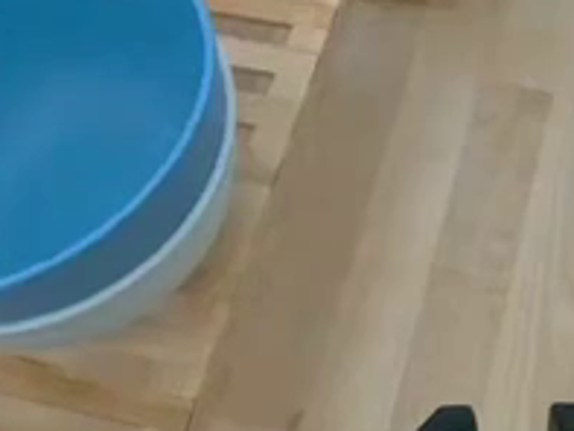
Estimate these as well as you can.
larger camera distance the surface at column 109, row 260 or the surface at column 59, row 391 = surface at column 59, row 391
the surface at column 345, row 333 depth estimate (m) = 0.539
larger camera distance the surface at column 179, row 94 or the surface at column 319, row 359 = surface at column 319, row 359
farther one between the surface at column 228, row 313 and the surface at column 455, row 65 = surface at column 455, row 65
